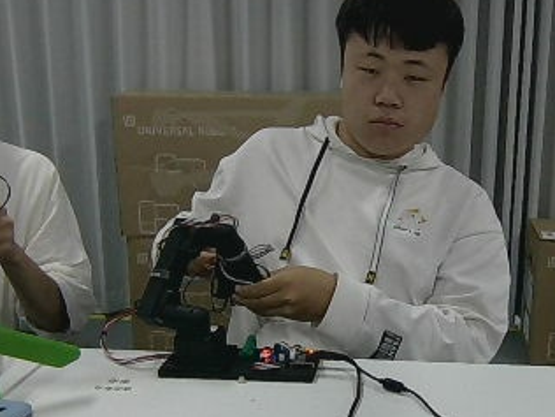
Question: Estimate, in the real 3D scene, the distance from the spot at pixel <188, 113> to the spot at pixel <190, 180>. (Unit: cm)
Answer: 22.7cm

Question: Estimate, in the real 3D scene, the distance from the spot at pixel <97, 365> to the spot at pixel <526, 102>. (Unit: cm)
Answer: 247.8cm

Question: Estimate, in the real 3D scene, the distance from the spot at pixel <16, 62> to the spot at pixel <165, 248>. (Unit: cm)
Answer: 253.4cm

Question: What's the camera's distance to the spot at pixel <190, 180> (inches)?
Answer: 115.5in

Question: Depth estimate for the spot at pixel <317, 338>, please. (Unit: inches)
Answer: 48.2in

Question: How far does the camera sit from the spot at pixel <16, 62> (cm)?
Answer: 343.9cm

